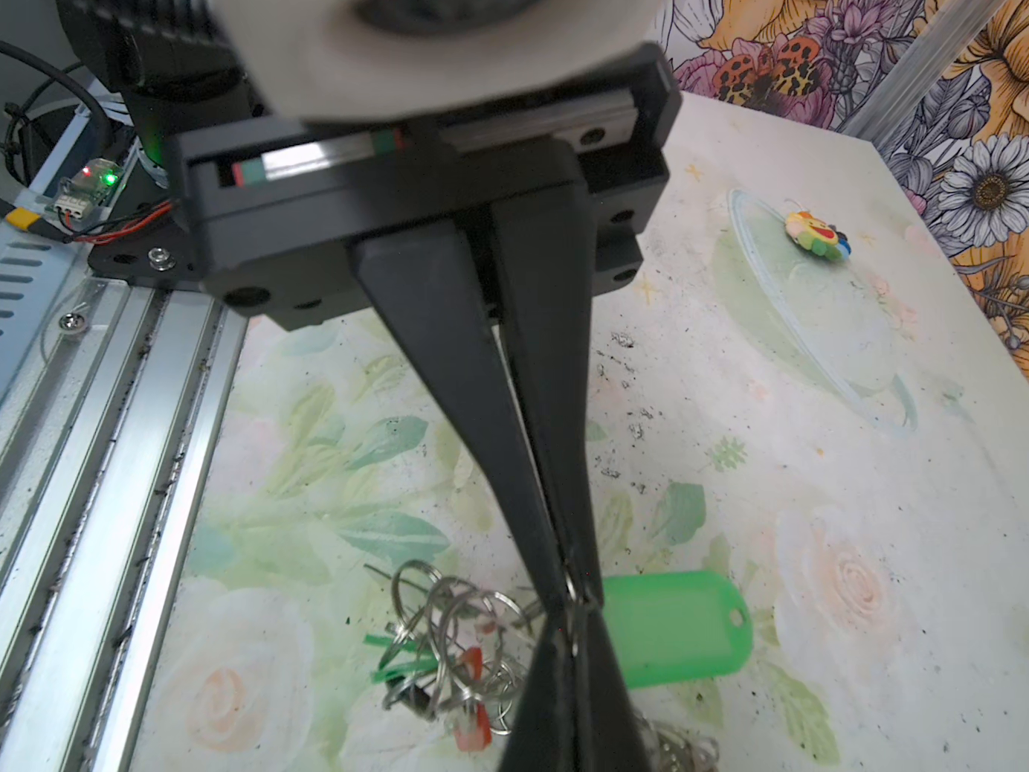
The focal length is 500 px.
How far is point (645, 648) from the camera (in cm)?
11.1
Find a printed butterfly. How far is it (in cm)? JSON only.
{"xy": [782, 73], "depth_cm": 67.7}
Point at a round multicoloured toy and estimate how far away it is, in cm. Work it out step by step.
Location: (817, 237)
Edges: (786, 220), (850, 253)
Span in pixels = sqrt((850 - 786)**2 + (253 - 220)**2) = 72 px
Real span ~ 7.0 cm
Depth = focal length * real span / span in pixels = 500 * 7.0 / 72 = 48.6 cm
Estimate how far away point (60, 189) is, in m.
0.287
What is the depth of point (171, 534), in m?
0.233
